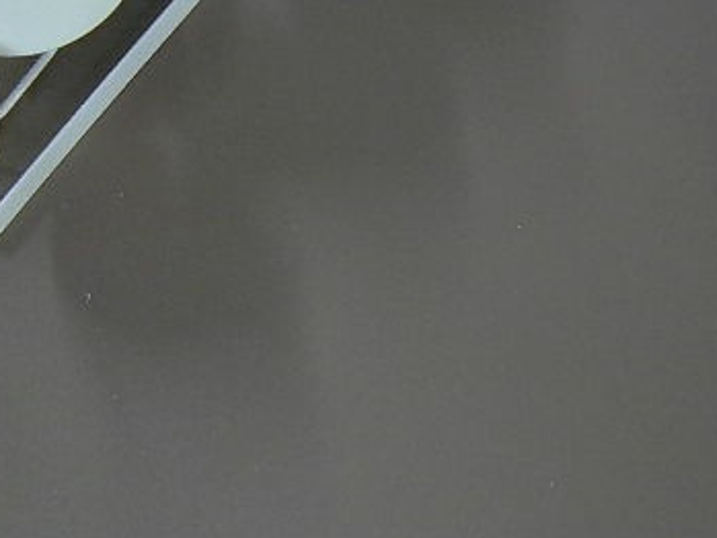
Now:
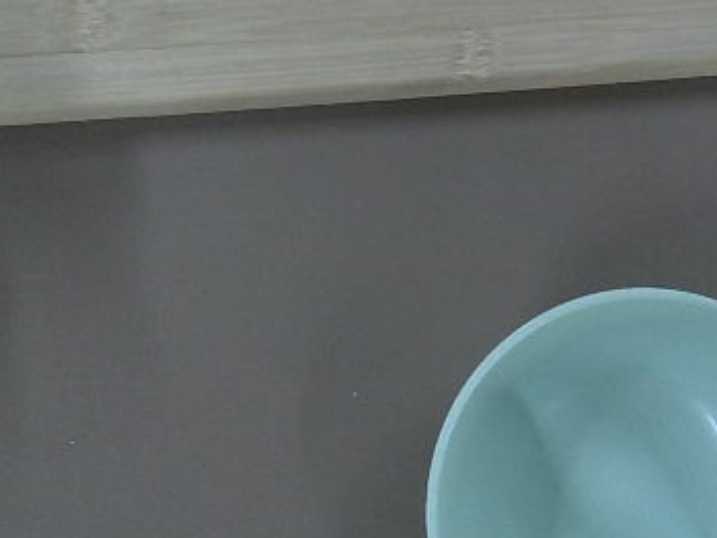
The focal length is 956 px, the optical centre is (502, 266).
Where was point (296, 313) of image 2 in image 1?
[711, 104]
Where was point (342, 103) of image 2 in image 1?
out of view
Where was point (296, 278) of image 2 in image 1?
[710, 73]
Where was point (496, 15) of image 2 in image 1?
out of view
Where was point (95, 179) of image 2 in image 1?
out of view
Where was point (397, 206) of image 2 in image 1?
out of view
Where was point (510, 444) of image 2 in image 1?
out of view
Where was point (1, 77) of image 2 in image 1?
out of view
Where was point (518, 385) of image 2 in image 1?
out of view
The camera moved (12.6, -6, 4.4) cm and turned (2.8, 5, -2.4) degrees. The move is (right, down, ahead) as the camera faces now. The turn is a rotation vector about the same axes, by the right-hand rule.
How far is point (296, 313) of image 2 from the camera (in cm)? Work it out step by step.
Same point in image 1: (711, 104)
Lens distortion: small
Corrected for the turn = (711, 104) rotated by (-2.8, -5, 2.4) degrees = (629, 161)
Disparity in x = 629 - 296 = 333 px
Pixels from centre = 629 - 502 = 127 px
Depth = (focal length * move right - pixels from centre * move ahead) / disparity = (956 * 12.6 - 127 * 4.4) / 333 = (12045.6 - 558.8) / 333 = 11486.8 / 333 = 34.5 cm
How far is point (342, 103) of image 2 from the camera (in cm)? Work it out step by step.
Same point in image 1: out of view, so can't triangulate
Depth by eye ~ 34.9 cm
